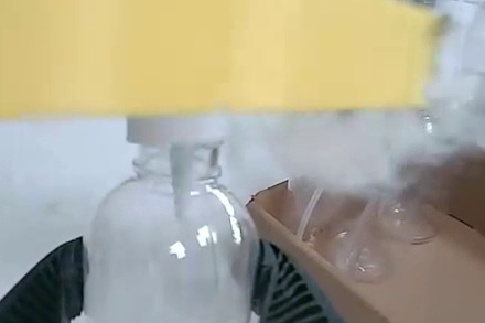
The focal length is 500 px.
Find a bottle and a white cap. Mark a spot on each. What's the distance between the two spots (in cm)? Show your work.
Bottle: at (171, 244), depth ≈ 12.1 cm
White cap: at (195, 128), depth ≈ 11.4 cm
Difference in the image plane ≈ 2.8 cm
Depth difference = 12.1 - 11.4 = 0.7 cm
Straight-line distance = sqrt(difference in the image plane^2 + depth difference^2) = sqrt(2.8^2 + 0.7^2) = 2.9 cm
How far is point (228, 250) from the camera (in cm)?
12.5
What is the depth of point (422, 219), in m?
0.321
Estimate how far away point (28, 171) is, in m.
0.367
